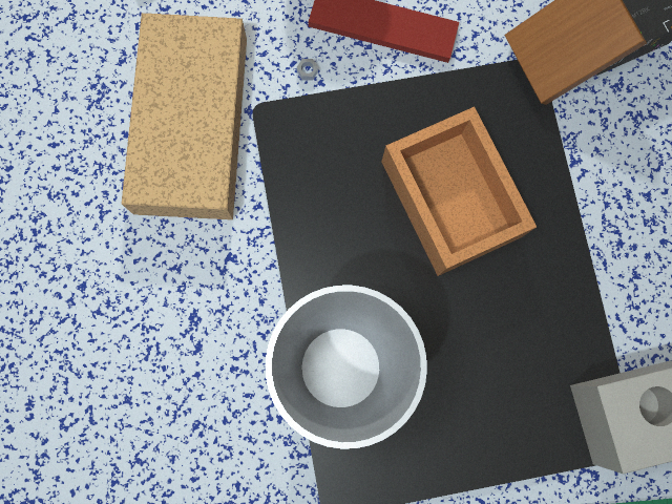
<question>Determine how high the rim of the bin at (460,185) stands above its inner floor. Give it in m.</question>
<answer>0.027 m.</answer>
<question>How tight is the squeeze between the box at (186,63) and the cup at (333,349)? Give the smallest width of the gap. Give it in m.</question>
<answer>0.090 m.</answer>
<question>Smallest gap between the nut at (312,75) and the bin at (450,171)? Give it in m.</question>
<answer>0.075 m.</answer>
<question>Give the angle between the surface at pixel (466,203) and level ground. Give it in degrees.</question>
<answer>0 deg.</answer>
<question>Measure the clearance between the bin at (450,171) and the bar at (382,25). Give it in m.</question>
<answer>0.047 m.</answer>
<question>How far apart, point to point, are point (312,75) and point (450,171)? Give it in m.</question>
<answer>0.116 m.</answer>
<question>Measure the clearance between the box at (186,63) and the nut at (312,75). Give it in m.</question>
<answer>0.036 m.</answer>
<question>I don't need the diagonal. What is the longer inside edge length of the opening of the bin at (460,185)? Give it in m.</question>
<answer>0.073 m.</answer>
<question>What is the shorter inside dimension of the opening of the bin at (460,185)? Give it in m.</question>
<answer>0.049 m.</answer>
